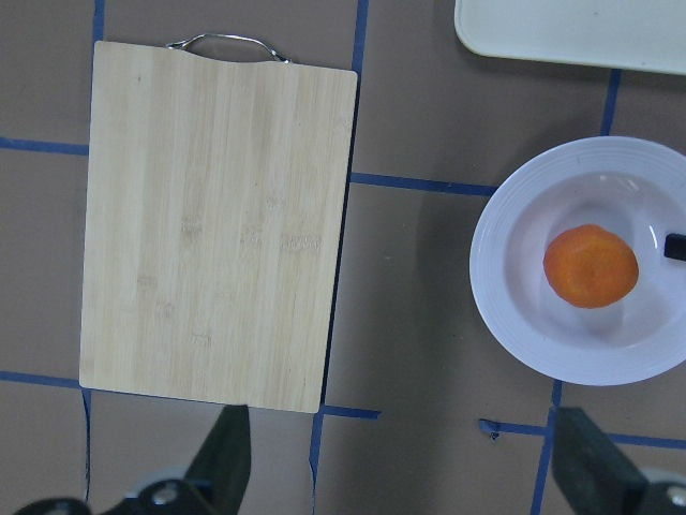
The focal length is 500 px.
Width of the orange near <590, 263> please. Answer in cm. That'd be about 7.5 cm.
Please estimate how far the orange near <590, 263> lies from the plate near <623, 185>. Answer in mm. It's about 79 mm.
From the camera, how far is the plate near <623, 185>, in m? It's about 0.449 m away.
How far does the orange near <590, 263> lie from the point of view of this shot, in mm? Around 440 mm.
